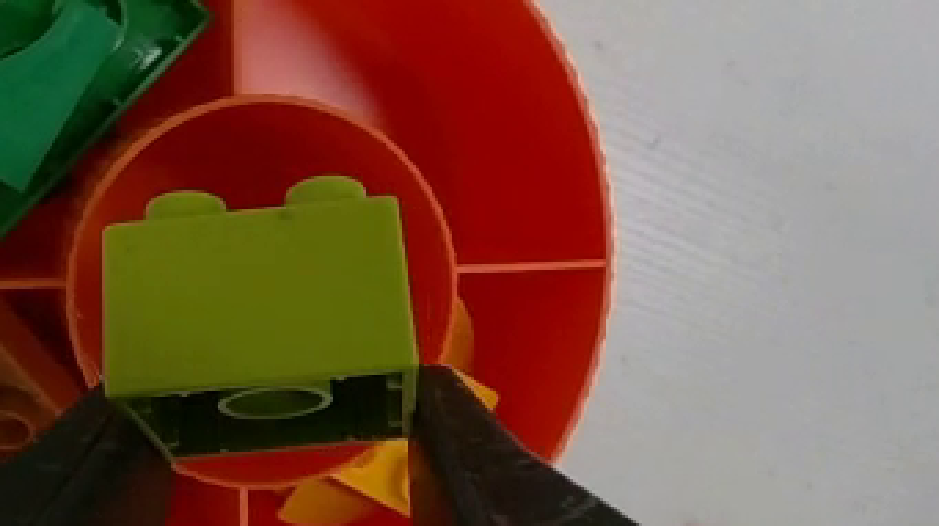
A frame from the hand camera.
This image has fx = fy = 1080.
**Question:** If detections are sorted by top-left-origin y in descending order, which comes first, the dark green brick seen at (150,6) or the lime brick seen at (260,296)?
**Answer:** the lime brick

**Question:** Suppose a person claims the lime brick seen at (260,296) is closer to the lens than the dark green brick seen at (150,6). Is that person right or wrong?
**Answer:** right

**Question:** Moving at the same steady speed straight from the camera, which could the gripper reach last, the dark green brick seen at (150,6) or the lime brick seen at (260,296)?
**Answer:** the dark green brick

**Question:** If I push the dark green brick seen at (150,6) from its right side, will it move away from the centre or toward the centre of the photo?
**Answer:** away from the centre

**Question:** Pulling the dark green brick seen at (150,6) to centre it in the picture: is the leading edge its right or left side?
**Answer:** right

